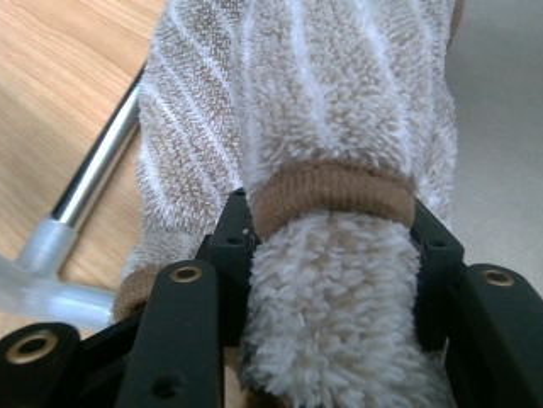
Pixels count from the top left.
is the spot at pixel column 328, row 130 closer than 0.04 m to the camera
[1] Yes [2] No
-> [2] No
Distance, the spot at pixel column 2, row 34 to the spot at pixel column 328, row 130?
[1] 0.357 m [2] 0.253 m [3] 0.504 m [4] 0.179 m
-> [4] 0.179 m
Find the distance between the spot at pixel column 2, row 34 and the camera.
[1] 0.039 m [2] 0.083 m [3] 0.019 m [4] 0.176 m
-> [4] 0.176 m
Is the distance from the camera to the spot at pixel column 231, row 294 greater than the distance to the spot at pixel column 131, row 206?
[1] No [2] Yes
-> [1] No
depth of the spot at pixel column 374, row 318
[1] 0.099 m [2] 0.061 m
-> [2] 0.061 m
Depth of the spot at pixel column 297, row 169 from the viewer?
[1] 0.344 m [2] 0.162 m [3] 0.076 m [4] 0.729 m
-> [3] 0.076 m
